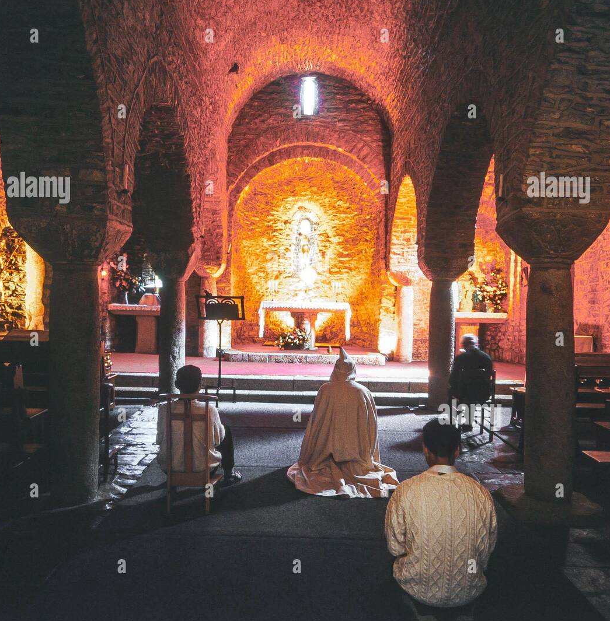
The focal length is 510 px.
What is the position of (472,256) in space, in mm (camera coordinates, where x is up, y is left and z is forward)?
(985, -3051, 9334)

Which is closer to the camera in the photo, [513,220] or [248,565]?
[248,565]

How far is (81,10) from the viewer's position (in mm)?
4217

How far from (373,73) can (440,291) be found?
594 centimetres

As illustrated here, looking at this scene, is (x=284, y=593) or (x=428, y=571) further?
(x=284, y=593)

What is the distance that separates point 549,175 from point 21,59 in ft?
16.1

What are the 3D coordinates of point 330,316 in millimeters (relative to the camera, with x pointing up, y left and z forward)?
(-168, -787, 15766)

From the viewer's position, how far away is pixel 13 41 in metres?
4.31

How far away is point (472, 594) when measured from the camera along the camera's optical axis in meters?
2.90

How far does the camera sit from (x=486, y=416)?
8992 millimetres

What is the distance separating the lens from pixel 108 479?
555 cm

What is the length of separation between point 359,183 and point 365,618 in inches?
535

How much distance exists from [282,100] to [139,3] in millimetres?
8357

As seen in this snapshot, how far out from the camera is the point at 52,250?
478 centimetres

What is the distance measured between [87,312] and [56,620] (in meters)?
2.63

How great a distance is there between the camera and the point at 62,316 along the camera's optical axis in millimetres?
4840

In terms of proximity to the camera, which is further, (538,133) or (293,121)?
(293,121)

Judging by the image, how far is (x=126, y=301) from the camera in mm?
14562

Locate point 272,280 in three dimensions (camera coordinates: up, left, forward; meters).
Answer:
(0.96, 1.04, 16.24)

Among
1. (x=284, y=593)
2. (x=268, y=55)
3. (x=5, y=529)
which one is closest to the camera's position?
(x=284, y=593)

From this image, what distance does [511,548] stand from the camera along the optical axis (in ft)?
13.8

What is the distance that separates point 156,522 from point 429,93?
7.87 m

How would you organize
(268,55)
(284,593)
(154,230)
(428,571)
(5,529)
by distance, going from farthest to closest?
(268,55), (154,230), (5,529), (284,593), (428,571)
